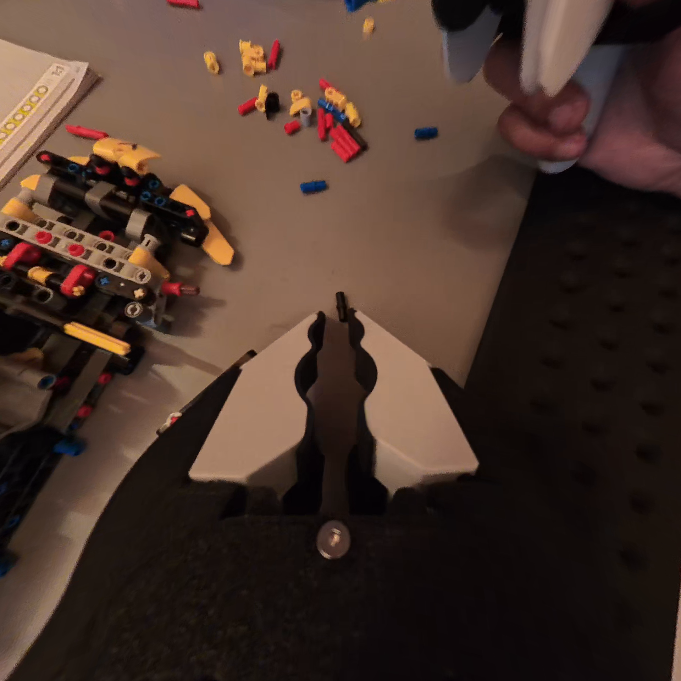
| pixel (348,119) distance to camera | 18.9 cm. |
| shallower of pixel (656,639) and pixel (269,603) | Pixel (269,603). |
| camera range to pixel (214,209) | 17.1 cm. |
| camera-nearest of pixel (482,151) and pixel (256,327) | Pixel (256,327). |
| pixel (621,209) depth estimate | 16.3 cm. |
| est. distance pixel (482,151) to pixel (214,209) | 18.1 cm. |
